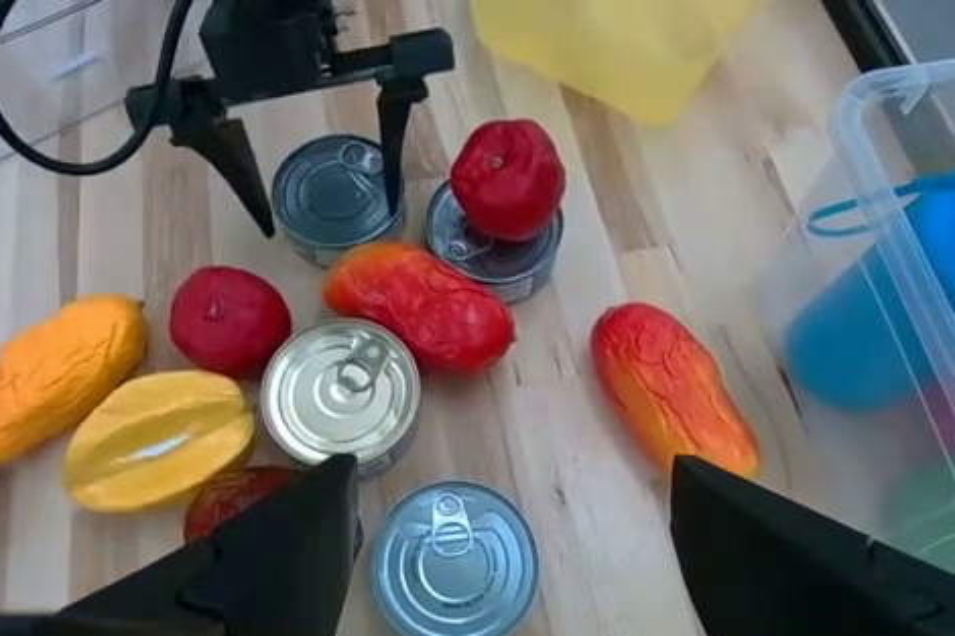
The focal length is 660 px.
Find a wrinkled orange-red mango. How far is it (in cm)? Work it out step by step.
Pixel: (657, 366)
Opposite edges: (628, 427), (718, 369)
Apparent size = sqrt((718 - 628)**2 + (427 - 369)**2) = 107 px
Real size ~ 5.7 cm
Depth = focal length * real size / apparent size = 660 * 5.7 / 107 = 35.2 cm
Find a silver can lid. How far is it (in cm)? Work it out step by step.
Pixel: (340, 385)
Opposite edges: (263, 392), (419, 392)
Apparent size = 419 - 263 = 156 px
Real size ~ 8.5 cm
Depth = focal length * real size / apparent size = 660 * 8.5 / 156 = 36.0 cm
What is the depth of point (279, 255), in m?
0.441
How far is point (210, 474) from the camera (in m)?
0.343
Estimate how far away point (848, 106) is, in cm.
29.6
